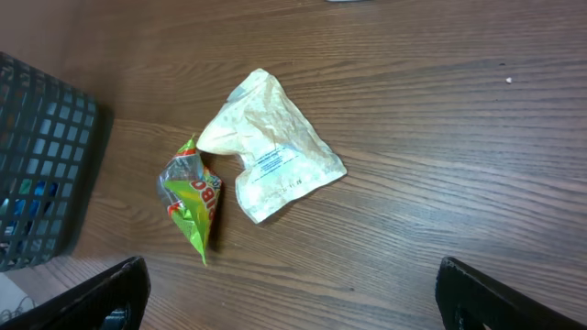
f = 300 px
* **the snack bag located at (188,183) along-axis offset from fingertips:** 28.8 centimeters
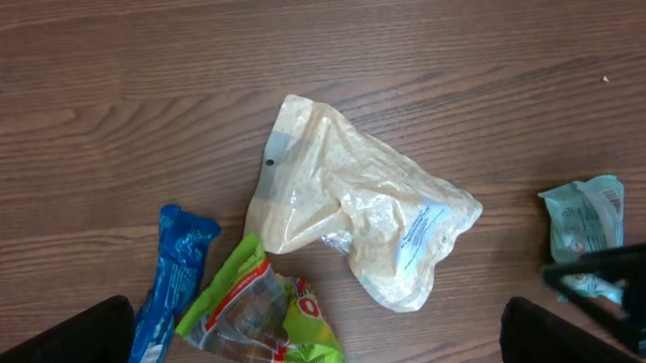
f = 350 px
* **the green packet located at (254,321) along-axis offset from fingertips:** 14.7 centimeters
